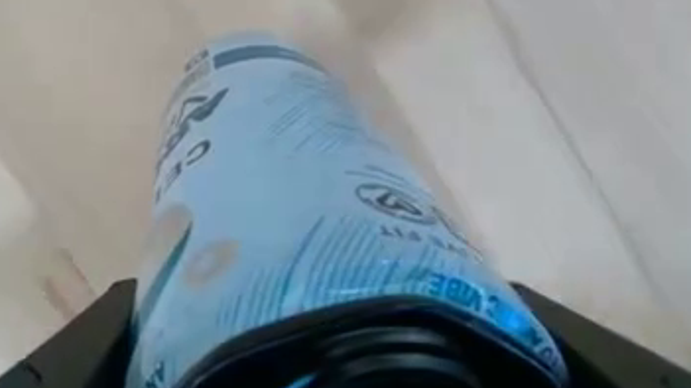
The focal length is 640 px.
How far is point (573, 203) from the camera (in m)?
0.236
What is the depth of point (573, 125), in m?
0.232
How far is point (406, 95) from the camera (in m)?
0.237
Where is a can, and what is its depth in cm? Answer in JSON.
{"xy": [327, 310], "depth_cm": 6.3}
